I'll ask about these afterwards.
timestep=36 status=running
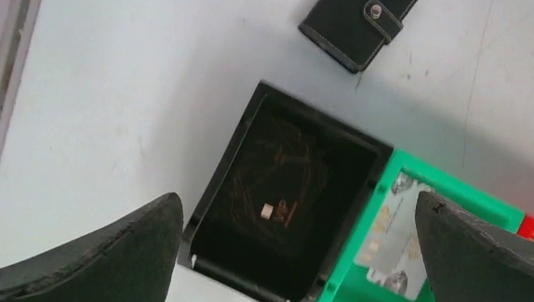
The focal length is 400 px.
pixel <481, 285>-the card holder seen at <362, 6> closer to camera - pixel <481, 285>
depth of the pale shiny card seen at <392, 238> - 14.8 inches
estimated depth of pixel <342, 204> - 14.9 inches
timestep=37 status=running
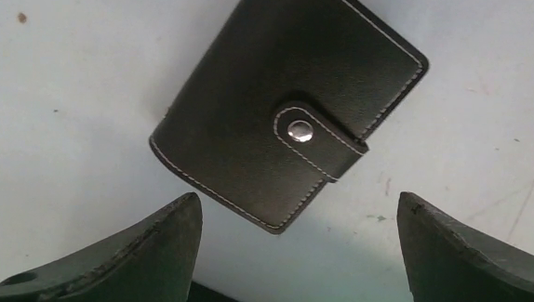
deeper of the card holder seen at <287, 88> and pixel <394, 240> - pixel <394, 240>
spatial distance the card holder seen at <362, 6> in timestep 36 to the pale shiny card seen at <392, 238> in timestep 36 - 8.7 inches
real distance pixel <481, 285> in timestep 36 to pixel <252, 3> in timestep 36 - 14.1 inches
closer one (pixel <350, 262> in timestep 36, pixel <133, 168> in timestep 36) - pixel <350, 262> in timestep 36
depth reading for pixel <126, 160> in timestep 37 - 8.2 inches
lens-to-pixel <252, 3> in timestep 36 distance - 15.6 inches
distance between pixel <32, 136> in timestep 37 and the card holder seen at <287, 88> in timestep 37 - 5.5 inches
